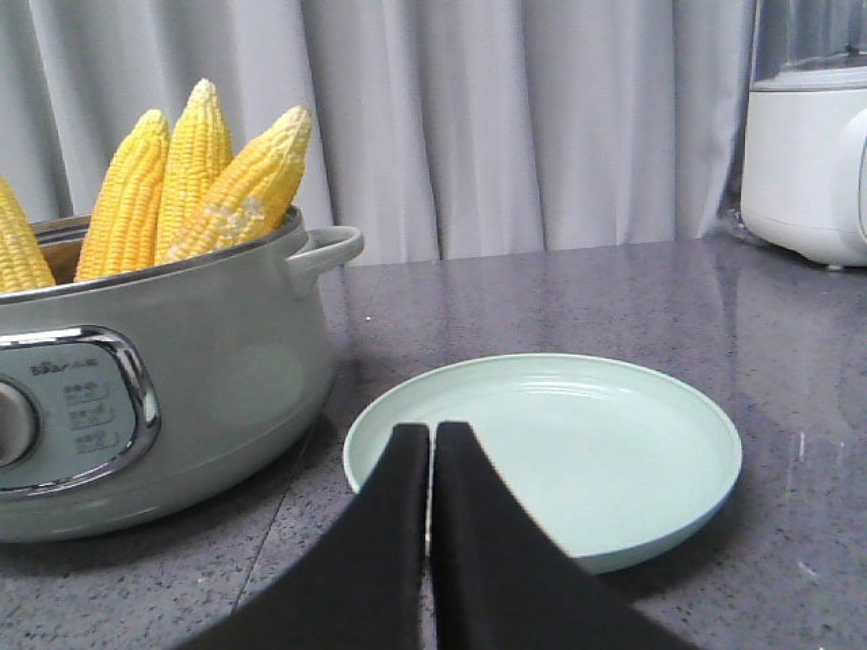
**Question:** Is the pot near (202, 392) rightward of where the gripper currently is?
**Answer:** no

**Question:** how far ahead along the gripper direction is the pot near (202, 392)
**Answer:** 18.7 cm

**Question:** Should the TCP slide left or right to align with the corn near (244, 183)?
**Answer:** left

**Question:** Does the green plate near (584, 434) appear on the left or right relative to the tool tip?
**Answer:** right

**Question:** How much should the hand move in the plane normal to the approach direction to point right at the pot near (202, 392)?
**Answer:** 10.8 cm to the left / 8.4 cm down

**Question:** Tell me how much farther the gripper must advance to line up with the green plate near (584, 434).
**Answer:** 22.6 cm

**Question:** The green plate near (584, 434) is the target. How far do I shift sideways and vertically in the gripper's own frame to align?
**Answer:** 8.8 cm to the right / 13.4 cm down

